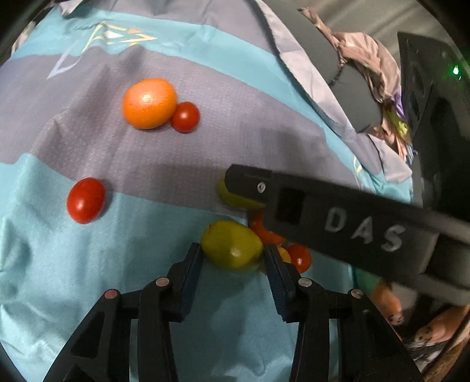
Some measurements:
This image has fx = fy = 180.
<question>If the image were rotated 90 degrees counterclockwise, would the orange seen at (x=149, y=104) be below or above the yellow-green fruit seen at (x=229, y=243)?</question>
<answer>below</answer>
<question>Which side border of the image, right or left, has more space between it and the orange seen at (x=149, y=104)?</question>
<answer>right</answer>
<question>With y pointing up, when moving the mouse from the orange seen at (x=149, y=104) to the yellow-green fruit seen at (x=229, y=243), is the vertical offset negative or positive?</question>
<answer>negative</answer>
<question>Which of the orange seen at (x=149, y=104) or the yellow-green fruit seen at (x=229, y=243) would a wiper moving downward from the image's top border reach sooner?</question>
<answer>the orange</answer>
